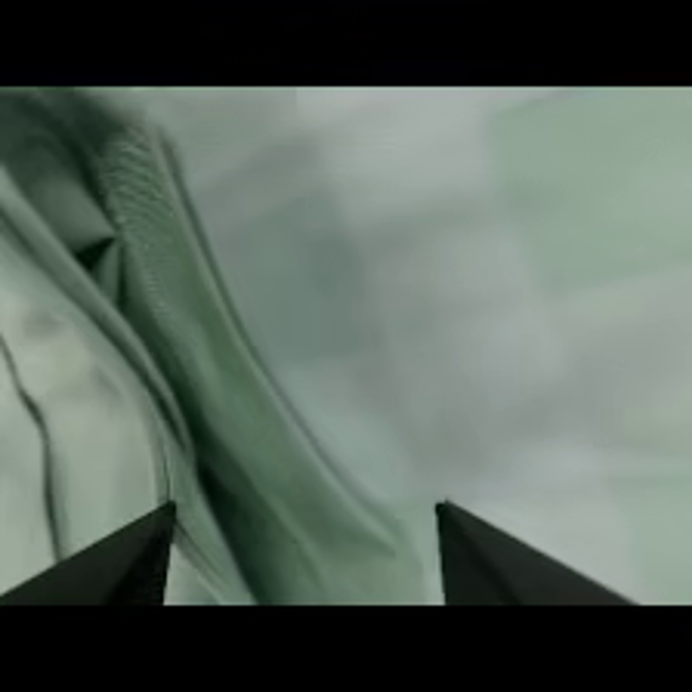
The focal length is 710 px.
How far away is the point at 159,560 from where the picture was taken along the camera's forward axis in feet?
0.580

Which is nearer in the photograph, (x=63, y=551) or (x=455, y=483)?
(x=455, y=483)

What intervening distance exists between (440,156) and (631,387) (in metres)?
0.067

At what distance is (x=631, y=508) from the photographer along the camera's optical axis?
0.535ft

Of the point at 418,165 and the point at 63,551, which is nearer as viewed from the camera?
the point at 418,165

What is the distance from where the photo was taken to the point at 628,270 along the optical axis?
0.493 ft

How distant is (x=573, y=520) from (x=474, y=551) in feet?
0.087

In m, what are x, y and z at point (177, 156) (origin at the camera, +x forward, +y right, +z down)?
(0.194, -0.034, -0.063)

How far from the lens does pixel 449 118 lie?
0.159 m

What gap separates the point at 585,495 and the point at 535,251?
0.059 metres

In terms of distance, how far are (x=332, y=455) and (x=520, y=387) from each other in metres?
0.056

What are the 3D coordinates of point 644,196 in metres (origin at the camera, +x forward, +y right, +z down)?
(0.145, 0.070, -0.039)

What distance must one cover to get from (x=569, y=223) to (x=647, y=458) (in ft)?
0.180

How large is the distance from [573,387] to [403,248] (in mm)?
51

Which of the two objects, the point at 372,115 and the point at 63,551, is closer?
the point at 372,115

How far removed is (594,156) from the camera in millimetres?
148

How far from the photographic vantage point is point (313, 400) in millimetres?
199

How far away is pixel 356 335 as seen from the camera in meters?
0.184

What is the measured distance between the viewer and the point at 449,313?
0.171m

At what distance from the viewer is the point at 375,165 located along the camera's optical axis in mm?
167

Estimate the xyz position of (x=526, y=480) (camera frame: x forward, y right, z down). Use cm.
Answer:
(17.5, 5.6, 2.4)
